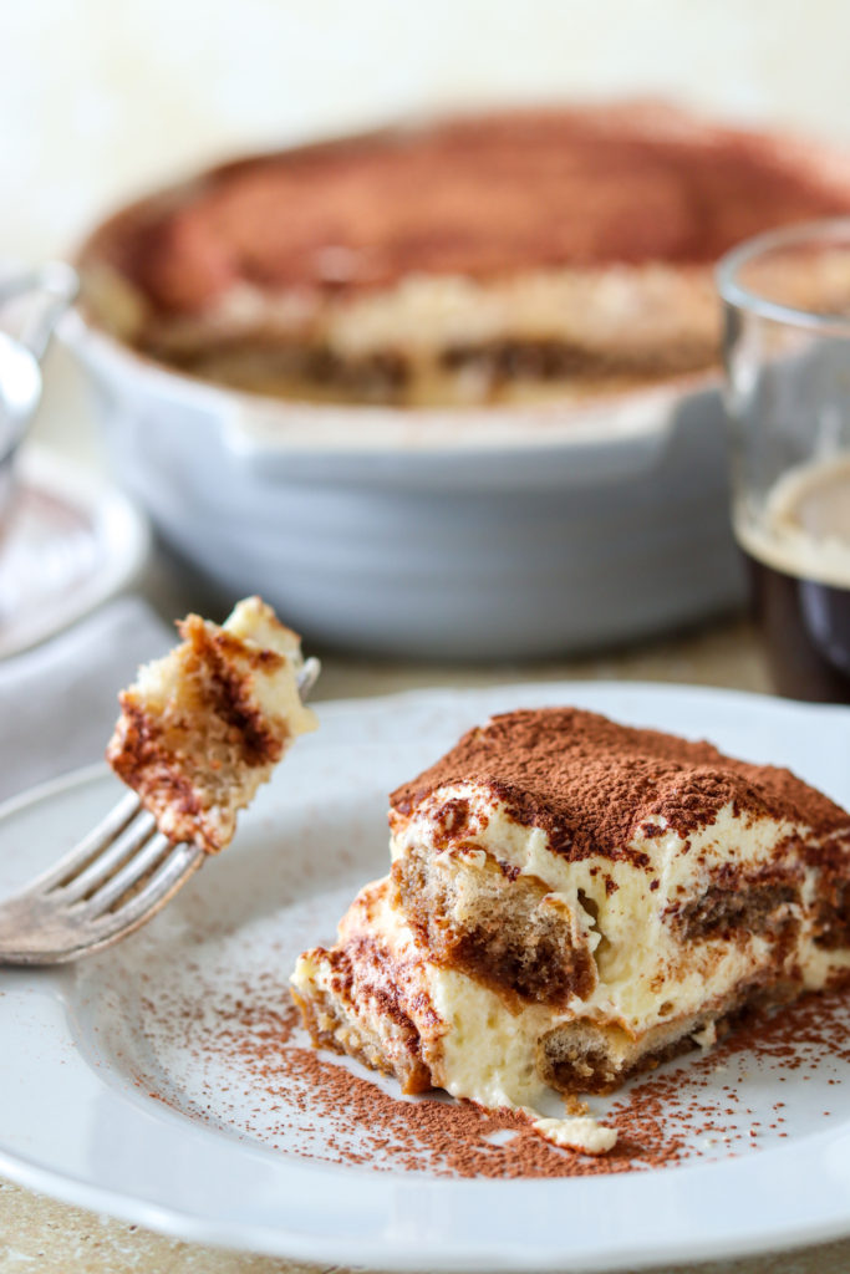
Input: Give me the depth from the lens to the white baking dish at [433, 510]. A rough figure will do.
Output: about 0.89 meters
